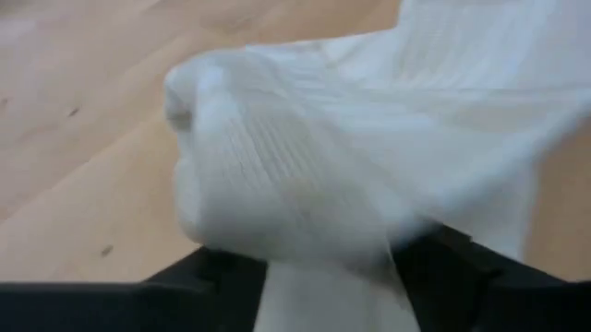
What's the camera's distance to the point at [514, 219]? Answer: Approximately 5.9 in.
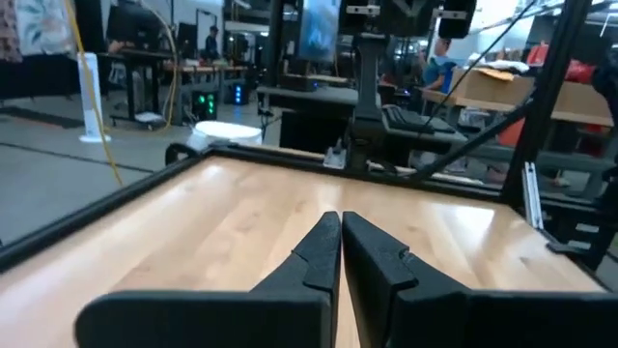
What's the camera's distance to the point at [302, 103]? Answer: Approximately 46.8 in.
